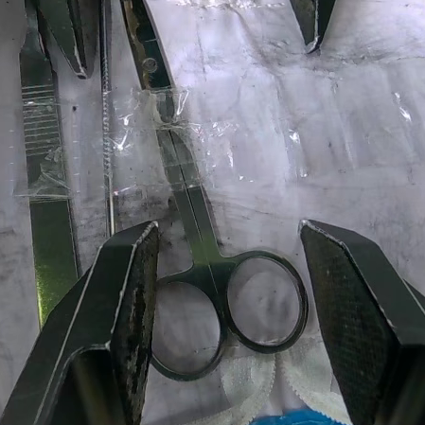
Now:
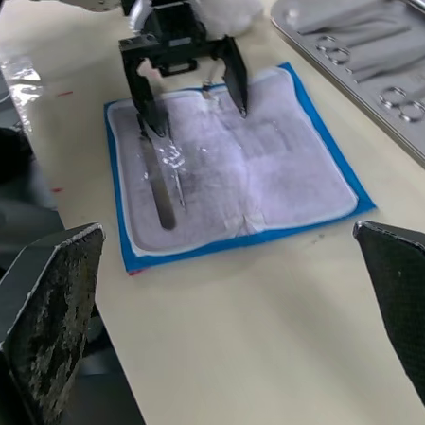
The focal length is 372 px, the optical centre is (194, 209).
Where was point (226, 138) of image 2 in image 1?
[259, 94]
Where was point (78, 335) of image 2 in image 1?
on the gripper
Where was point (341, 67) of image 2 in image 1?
out of view
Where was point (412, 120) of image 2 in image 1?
out of view
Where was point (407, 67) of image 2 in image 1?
out of view
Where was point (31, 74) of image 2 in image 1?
out of view
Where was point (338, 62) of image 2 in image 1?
out of view
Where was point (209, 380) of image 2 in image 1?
out of view
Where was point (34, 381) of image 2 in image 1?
on the gripper
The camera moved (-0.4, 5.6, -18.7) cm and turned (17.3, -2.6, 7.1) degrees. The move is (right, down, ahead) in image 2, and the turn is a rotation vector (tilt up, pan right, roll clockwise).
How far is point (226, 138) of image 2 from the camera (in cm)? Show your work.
Same point in image 1: (259, 94)
Lens distortion: small
With the camera's turn undone = (259, 94) rotated by (-17.3, 2.6, -7.1) degrees = (266, 201)
Shift in y = 201 - 138 = 63 px
Pixels from centre = 201 - 209 = -8 px
Depth = (focal length * move down - pixels from centre * move ahead) / shift = (372 * 5.6 - (-8) * (-18.7)) / 63 = (2083.2 - 149.6) / 63 = 1933.6 / 63 = 30.7 cm
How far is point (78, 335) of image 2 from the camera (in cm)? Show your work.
Same point in image 1: it moves with the camera, so can't triangulate
Depth by eye ~ 8.1 cm
